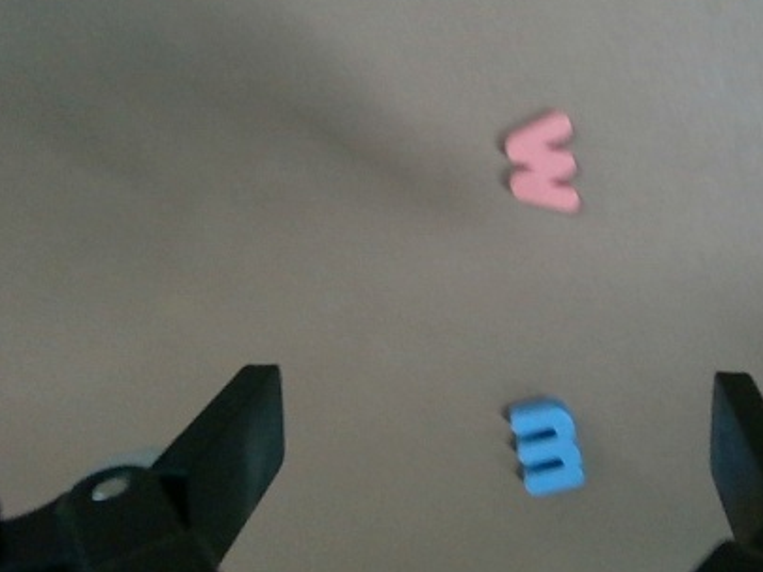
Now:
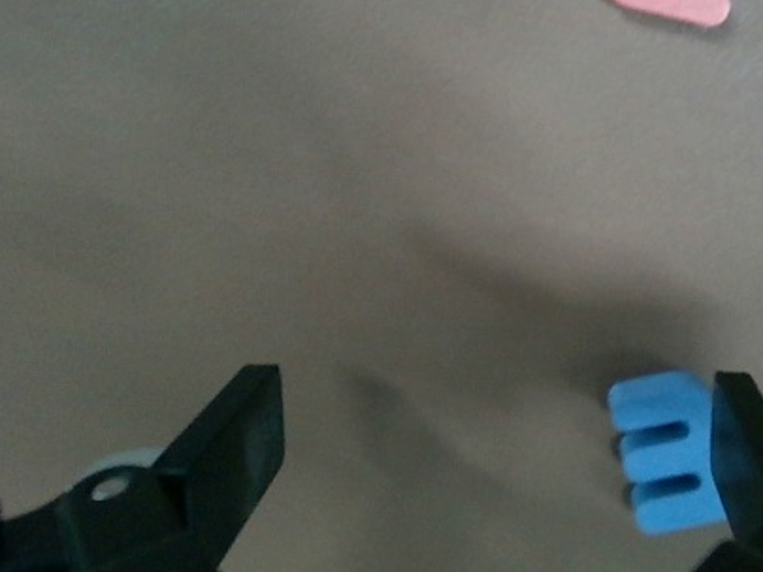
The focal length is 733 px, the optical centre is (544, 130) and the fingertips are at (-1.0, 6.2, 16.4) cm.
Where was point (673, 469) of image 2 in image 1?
[548, 456]
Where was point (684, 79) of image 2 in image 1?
[556, 237]
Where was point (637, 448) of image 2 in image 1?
[527, 444]
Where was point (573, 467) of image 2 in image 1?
[487, 455]
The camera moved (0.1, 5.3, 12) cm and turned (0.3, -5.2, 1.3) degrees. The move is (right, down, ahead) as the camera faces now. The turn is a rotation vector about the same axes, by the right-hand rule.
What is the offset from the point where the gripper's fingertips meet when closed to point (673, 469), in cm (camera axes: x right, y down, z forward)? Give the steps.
Match in image 1: (548, 456)
Lens distortion: small
Corrected for the turn = (548, 456) rotated by (-0.3, 5.2, -1.3) degrees = (622, 461)
Disparity in x = 622 − 673 = -51 px
Pixels from centre = 622 − 544 = 78 px
Depth = (focal length × move right − pixels from centre × move ahead) ÷ disparity = (733 × 0.1 − 78 × 12) ÷ (-51) = (73.3 − 936) ÷ (-51) = -862.7 ÷ (-51) = 16.9 cm
Right of the camera = (x − centre x) × depth ÷ focal length = (673 − 544) × 16.9 ÷ 733 = 3.0 cm
Down from the camera = (y − centre y) × depth ÷ focal length = (469 − 130) × 16.9 ÷ 733 = 7.8 cm
Offset = (right, down, depth) − fingertips = (3.0, 7.8, 16.9) − (-1.0, 6.2, 16.4) = (4.0, 1.6, 0.5) cm
Would the fingertips close on that exact spot? maybe
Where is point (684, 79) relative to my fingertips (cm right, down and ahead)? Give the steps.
Match in image 1: (556, 237)
Lens distortion: small
Corrected for the turn = (556, 237) rotated by (-0.3, 5.2, -1.3) degrees = (625, 240)
Disparity in y = 240 − 79 = 161 px
Pixels from centre = 240 − 130 = 110 px
Depth = (focal length × move down − pixels from centre × move ahead) ÷ disparity = (733 × 5.3 − 110 × 12) ÷ 161 = (3884.9 − 1320) ÷ 161 = 2564.9 ÷ 161 = 15.9 cm
Right of the camera = (x − centre x) × depth ÷ focal length = (684 − 544) × 15.9 ÷ 733 = 3.0 cm
Down from the camera = (y − centre y) × depth ÷ focal length = (79 − 130) × 15.9 ÷ 733 = -1.1 cm
Offset = (right, down, depth) − fingertips = (3.0, -1.1, 15.9) − (-1.0, 6.2, 16.4) = (4.0, -7.3, -0.5) cm
Would the fingertips close on that exact spot? no
